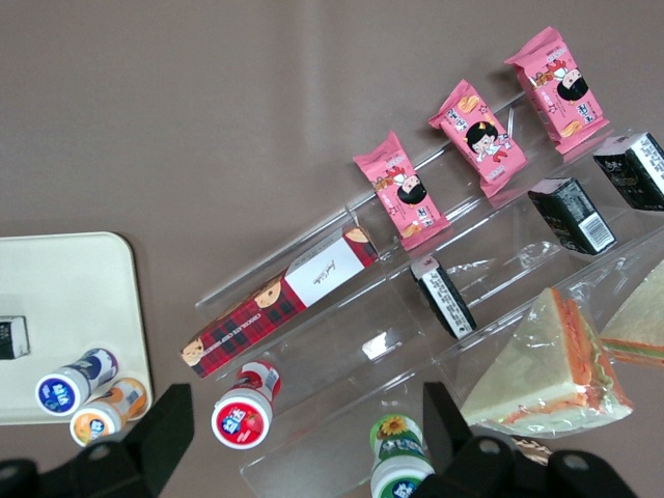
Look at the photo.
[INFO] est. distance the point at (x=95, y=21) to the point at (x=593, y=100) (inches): 23.0
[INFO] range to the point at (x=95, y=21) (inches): 19.1
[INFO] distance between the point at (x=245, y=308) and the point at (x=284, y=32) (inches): 13.1
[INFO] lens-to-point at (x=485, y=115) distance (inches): 16.6
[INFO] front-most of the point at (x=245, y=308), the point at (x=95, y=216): point at (x=245, y=308)
